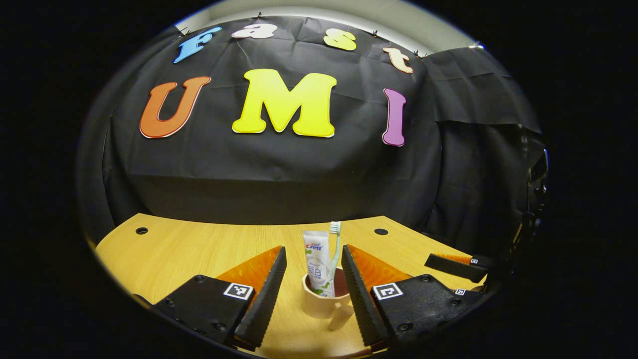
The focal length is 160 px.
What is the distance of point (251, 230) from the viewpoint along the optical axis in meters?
0.45

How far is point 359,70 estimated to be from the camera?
1.695 feet

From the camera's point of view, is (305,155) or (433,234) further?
(433,234)

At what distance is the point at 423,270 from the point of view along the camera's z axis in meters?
0.27

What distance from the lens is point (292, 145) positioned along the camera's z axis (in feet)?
1.60

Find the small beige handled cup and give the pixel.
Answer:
(323, 301)

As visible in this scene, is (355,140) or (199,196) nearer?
(199,196)

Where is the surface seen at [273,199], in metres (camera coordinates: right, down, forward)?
(-0.138, 0.058, 0.499)

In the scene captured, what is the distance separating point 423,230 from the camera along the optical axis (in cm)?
69.6

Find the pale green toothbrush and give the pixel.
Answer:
(336, 258)

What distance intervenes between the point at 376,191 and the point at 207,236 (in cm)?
64.3

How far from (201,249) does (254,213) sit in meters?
0.23

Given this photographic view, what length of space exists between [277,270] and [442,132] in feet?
3.18

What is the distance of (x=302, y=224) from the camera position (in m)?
0.54

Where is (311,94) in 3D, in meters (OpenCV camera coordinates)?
(-0.017, -0.346, 0.472)

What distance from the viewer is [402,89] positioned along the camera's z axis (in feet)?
1.90

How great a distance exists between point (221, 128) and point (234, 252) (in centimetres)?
39.7

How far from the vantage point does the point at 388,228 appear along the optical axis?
21.10 inches
